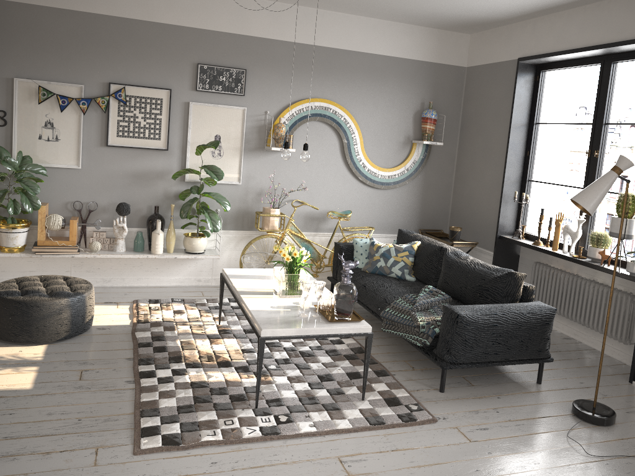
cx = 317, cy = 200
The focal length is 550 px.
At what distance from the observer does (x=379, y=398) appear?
3536 millimetres

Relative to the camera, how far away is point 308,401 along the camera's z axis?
3423 millimetres

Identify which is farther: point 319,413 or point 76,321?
point 76,321

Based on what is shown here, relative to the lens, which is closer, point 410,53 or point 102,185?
point 102,185

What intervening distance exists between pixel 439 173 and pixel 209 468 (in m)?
4.65

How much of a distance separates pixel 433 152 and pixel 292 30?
2.16 meters

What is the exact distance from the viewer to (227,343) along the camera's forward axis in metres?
4.23

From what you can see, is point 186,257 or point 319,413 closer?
point 319,413

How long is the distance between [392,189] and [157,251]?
2.72m

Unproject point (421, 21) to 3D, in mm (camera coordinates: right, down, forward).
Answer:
(1131, -1952, 5975)

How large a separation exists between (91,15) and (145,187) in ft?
5.53

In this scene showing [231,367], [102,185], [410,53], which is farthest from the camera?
[410,53]

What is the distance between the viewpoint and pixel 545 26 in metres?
5.27

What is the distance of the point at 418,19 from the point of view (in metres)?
5.90

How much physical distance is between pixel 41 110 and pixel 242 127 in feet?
6.17

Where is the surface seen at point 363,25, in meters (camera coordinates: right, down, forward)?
(0.50, -1.91, 5.99)

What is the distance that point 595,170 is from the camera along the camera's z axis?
4.88m

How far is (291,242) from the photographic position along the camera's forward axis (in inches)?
239

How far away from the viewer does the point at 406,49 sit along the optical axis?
6198 mm

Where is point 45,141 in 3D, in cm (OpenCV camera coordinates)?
(-254, -55, 512)

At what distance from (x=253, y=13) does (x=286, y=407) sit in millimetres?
3929

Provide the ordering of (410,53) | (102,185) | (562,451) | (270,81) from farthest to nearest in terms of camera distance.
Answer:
1. (410,53)
2. (270,81)
3. (102,185)
4. (562,451)

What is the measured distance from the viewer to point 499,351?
12.3ft
